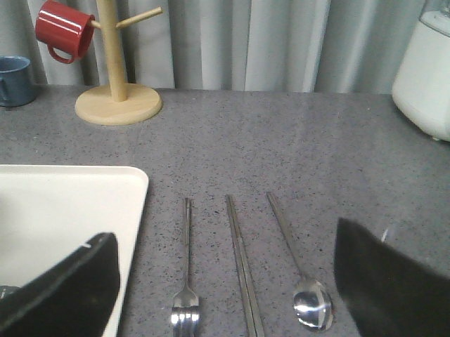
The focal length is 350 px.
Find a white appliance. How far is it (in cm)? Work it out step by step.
Location: (425, 70)
Endpoints: (420, 14), (420, 129)
Size in the image = 129 − 14 = 115 px
Physical size ≈ 18.4 cm
Depth = focal length × physical size ÷ size in the image = 350 × 18.4 ÷ 115 = 56.0 cm
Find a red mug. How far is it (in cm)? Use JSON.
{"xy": [64, 31], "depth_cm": 52.0}
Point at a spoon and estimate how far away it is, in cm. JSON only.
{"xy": [302, 281], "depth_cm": 34.4}
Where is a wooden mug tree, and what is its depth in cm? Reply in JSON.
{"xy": [116, 98], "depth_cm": 61.6}
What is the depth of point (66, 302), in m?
0.079
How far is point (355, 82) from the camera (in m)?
0.713
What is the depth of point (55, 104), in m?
0.620
